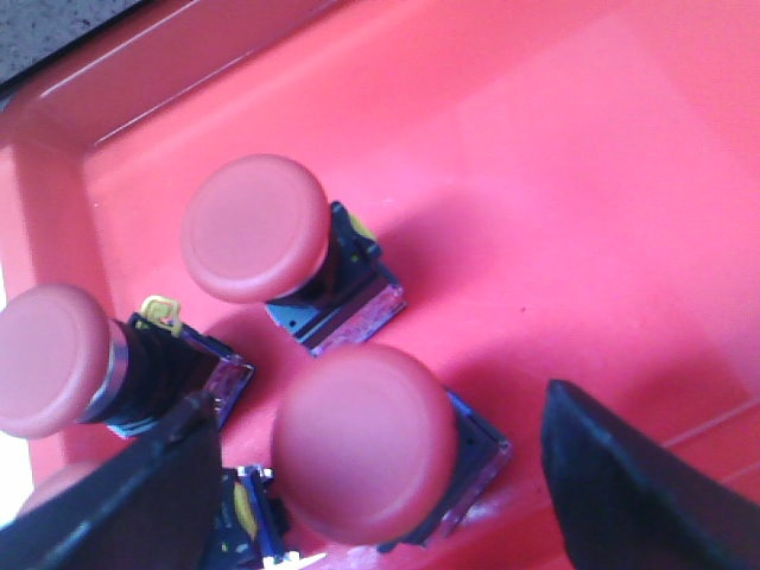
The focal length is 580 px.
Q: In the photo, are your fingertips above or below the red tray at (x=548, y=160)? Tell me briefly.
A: The fingertips appear below the red tray at (x=548, y=160) in the photo.
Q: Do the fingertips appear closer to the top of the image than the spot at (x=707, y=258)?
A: No.
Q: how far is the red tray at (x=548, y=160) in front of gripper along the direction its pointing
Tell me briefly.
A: 0.11m in the pointing direction.
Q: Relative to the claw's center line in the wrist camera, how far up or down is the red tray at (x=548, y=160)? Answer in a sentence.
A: Jog 0.03m up.
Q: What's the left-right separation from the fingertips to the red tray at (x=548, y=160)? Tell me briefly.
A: For the red tray at (x=548, y=160): 0.06m right.
